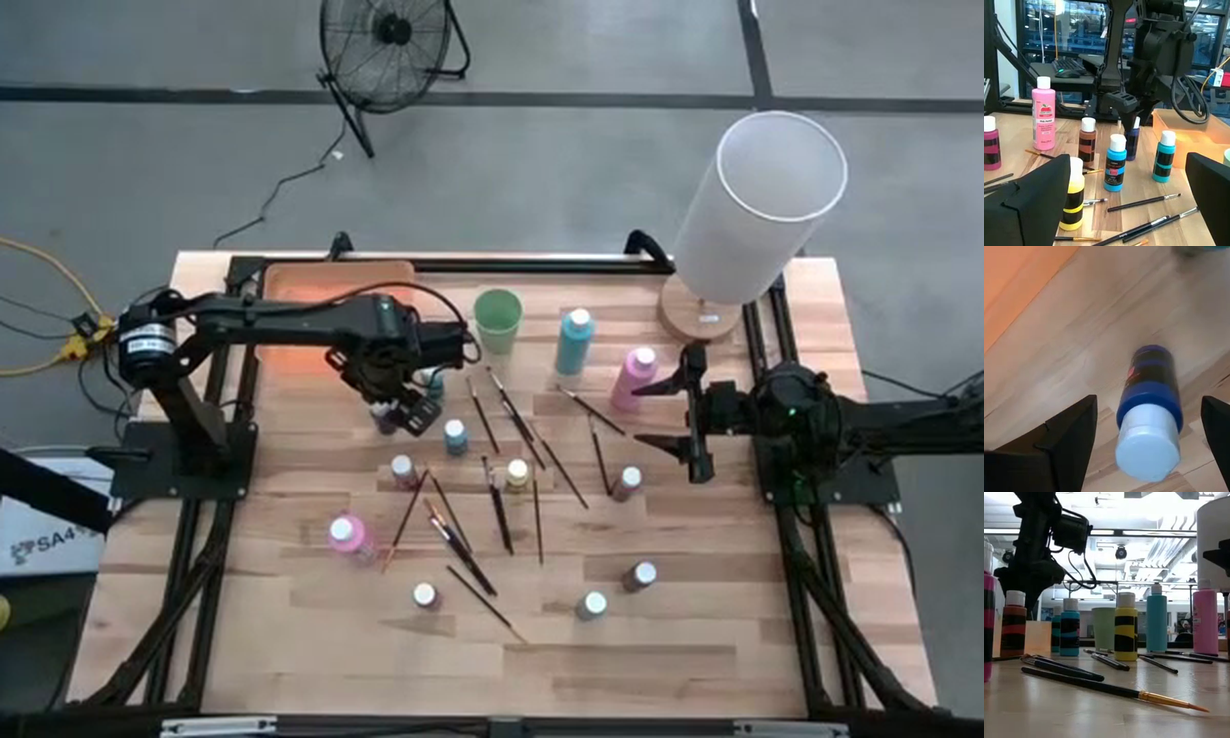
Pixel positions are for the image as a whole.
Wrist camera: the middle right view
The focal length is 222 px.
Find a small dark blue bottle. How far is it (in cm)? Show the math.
Pixel: (1146, 410)
Endpoints: (1117, 412), (1182, 414)
Span in pixels = √((1182 − 1117)² + (414 − 412)²) = 65 px
Real span ≈ 3.0 cm
Depth = focal length × real span ÷ span in pixels = 222 × 3.0 ÷ 65 = 10.2 cm
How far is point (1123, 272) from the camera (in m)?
0.150
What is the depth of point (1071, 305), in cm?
16.4
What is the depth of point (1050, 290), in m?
0.160
